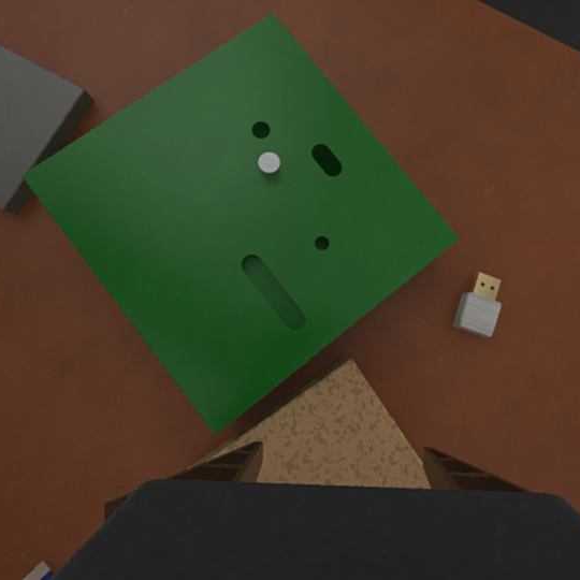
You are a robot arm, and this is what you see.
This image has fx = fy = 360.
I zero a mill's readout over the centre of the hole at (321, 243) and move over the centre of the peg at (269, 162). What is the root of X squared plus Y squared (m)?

0.041

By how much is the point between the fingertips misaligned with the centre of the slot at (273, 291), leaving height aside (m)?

0.070

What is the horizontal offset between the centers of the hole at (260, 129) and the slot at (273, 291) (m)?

0.075

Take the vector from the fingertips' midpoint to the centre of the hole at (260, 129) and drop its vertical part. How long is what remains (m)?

0.143

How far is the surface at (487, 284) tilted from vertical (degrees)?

90

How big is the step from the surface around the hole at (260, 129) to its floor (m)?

0.007

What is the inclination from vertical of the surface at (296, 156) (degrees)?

90

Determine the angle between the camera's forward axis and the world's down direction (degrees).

7

